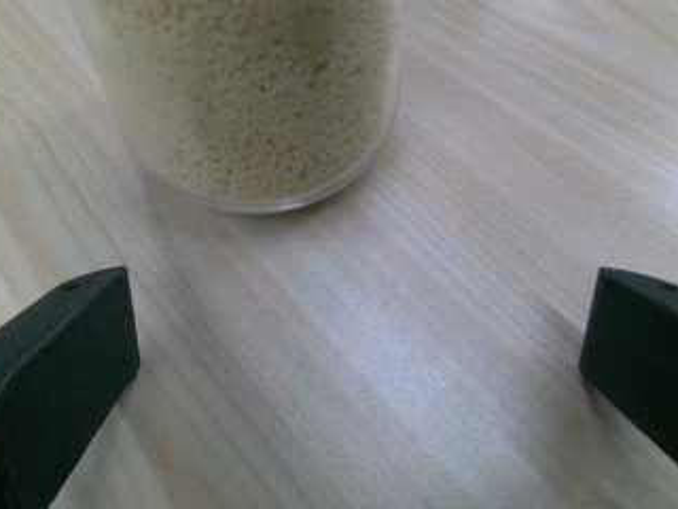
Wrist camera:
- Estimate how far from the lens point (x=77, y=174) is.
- Around 10.5 centimetres.
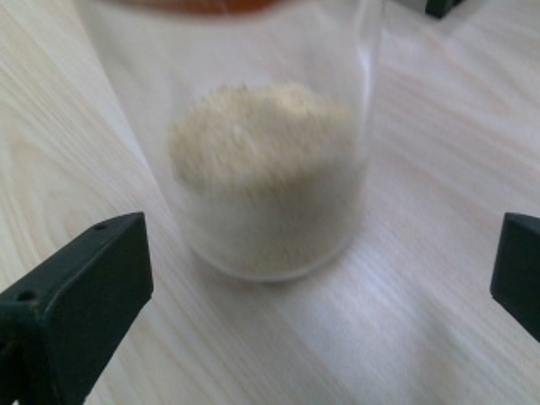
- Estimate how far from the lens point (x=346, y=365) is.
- Around 10.2 centimetres.
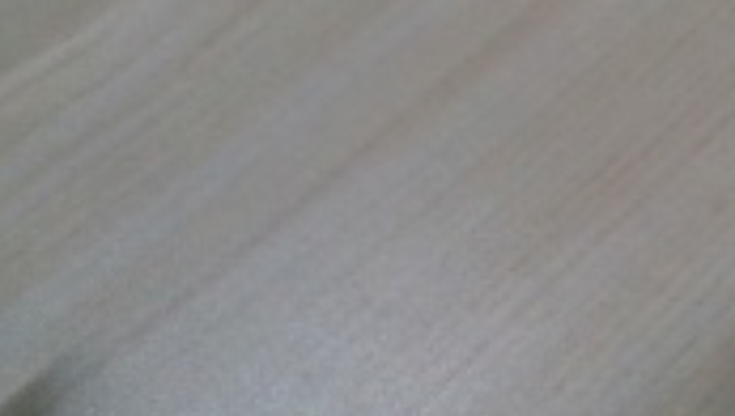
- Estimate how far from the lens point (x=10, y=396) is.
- Around 11.8 centimetres.
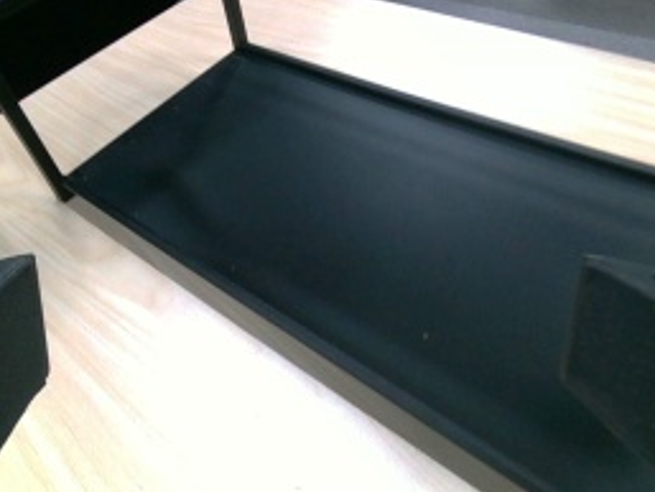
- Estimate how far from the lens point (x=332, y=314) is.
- Around 28.5 centimetres.
